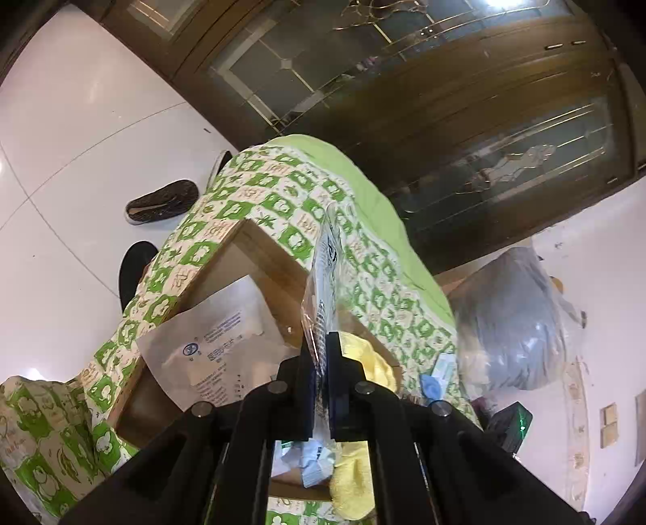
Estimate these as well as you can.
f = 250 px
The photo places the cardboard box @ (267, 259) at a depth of 24 cm.
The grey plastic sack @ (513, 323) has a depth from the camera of 49 cm.
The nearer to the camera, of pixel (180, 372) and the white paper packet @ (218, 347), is pixel (180, 372).
